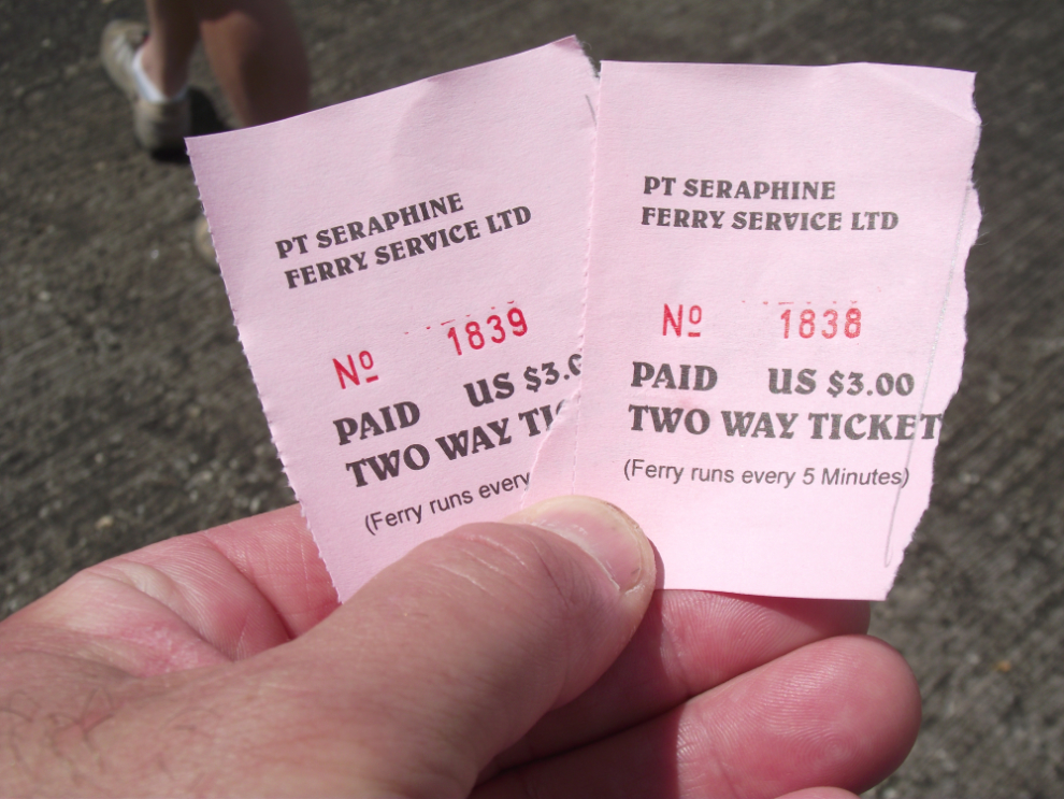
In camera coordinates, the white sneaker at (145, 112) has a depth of 176 cm.
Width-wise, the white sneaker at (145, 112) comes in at 9 cm.
